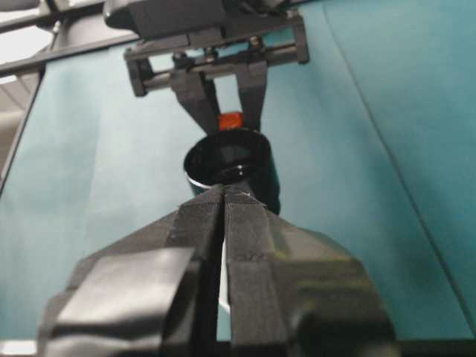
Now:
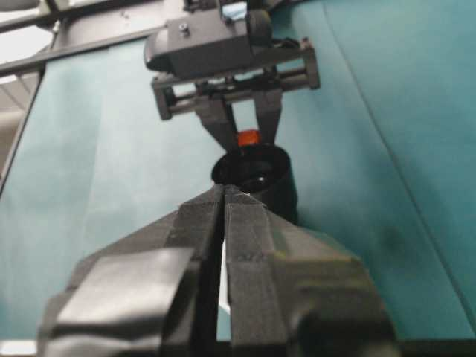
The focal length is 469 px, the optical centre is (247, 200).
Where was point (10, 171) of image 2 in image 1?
[9, 171]
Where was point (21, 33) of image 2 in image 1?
[21, 33]
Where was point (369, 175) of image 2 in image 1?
[368, 175]
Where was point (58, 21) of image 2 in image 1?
[58, 22]
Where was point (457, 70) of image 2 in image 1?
[457, 70]
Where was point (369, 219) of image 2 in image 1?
[368, 220]
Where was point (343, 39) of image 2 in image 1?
[343, 39]
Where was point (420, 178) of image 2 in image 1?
[419, 178]
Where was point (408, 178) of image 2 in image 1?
[408, 178]
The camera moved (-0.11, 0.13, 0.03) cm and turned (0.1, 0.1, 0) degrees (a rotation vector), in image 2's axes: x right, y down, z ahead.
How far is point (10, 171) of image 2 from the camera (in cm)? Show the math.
Same point in image 1: (9, 171)
Lens distortion: small
Without the rotation = (9, 171) rotated by (-0.1, -0.1, 0) degrees = (8, 172)
Parallax in x = 8 - 10 = -2 px, too small to triangulate
Depth by eye ≈ 60.1 cm
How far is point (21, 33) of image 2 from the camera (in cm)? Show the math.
Same point in image 1: (21, 33)
Lens distortion: small
Without the rotation = (21, 33) rotated by (-0.1, -0.1, 0) degrees = (20, 34)
Parallax in x = 20 - 21 = -1 px, too small to triangulate
Depth by eye ≈ 90.7 cm
